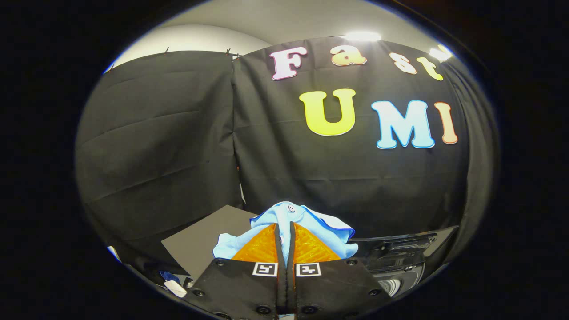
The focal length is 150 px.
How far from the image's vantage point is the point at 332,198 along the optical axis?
2.773 ft

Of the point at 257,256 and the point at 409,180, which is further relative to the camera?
the point at 409,180

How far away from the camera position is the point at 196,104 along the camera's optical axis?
25.94 inches

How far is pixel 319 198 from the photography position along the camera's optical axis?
87.8 centimetres

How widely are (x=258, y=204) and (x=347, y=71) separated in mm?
1205

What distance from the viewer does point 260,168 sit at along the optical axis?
95.5cm

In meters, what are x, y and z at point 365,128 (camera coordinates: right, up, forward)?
(0.418, 0.237, 0.696)

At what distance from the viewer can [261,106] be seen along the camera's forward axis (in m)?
0.863

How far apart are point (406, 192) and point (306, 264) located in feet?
2.923

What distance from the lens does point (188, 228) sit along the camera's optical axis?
315 mm

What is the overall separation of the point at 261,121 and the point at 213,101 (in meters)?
0.363

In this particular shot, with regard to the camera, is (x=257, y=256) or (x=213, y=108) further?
(x=213, y=108)

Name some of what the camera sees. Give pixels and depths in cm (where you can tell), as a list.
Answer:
- washing machine [400,253]
- grey flat board [204,242]: 27.3 cm
- light blue garment [327,230]

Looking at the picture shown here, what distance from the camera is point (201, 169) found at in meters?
0.746

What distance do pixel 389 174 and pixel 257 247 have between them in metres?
0.823

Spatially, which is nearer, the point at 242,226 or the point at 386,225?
the point at 242,226

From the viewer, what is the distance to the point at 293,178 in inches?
36.19

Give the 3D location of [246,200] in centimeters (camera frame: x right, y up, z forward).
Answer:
(-31.9, -29.5, 102.9)
